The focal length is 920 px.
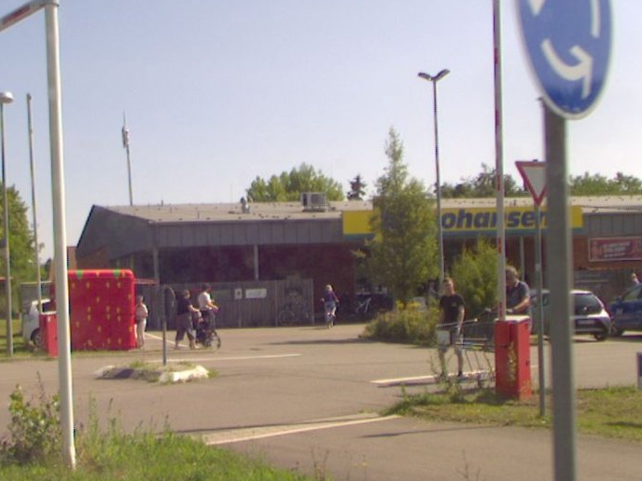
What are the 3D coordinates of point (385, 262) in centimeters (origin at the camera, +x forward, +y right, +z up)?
(3198, 210, -75)

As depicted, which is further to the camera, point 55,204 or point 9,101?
point 9,101

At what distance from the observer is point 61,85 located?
7408mm

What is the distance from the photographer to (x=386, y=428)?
10375mm

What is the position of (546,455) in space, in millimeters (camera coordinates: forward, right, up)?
(8907, 2055, -1940)

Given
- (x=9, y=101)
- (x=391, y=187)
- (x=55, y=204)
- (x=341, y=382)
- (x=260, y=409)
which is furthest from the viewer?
(x=391, y=187)

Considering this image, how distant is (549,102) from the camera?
101 inches

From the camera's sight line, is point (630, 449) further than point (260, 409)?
No

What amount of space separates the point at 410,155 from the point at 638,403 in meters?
21.2

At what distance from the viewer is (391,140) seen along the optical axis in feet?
107

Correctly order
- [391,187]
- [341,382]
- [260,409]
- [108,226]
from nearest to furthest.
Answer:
[260,409] < [341,382] < [391,187] < [108,226]

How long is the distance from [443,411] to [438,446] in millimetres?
2286

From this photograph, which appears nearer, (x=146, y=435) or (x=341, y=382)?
(x=146, y=435)

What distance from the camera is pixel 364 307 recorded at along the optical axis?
148ft

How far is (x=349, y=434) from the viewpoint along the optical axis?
392 inches

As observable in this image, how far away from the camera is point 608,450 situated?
9.17m

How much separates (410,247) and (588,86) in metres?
29.5

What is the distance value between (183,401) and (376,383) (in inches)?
148

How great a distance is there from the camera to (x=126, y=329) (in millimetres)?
24871

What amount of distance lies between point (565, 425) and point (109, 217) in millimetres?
45372

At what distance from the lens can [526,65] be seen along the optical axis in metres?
2.26

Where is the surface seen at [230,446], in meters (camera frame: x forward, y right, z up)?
(8.69, -0.88, -1.89)

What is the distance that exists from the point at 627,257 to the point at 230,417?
45648 mm
